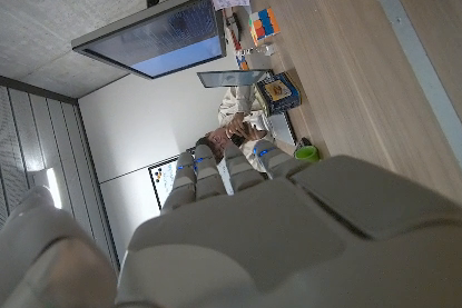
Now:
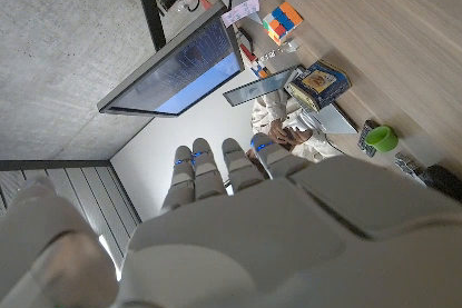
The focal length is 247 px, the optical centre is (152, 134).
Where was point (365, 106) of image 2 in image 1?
[306, 125]
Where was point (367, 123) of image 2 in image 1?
[303, 140]
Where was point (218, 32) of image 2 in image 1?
[207, 12]
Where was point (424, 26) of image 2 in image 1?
[349, 75]
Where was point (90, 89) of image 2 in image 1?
[73, 21]
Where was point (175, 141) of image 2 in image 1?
[145, 103]
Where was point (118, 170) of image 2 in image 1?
[84, 112]
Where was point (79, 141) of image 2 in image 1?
[50, 71]
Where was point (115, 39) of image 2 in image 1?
out of view
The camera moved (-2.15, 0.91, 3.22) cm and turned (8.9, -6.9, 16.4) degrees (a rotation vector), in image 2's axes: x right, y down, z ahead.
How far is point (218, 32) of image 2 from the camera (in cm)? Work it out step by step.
In image 1: (207, 12)
Lens distortion: small, but non-square pixels can throw off triangulation
Depth by eye ≈ 59.0 cm
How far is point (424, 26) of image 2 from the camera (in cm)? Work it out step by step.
In image 1: (349, 75)
Lens distortion: small, but non-square pixels can throw off triangulation
Depth by eye ≈ 23.9 cm
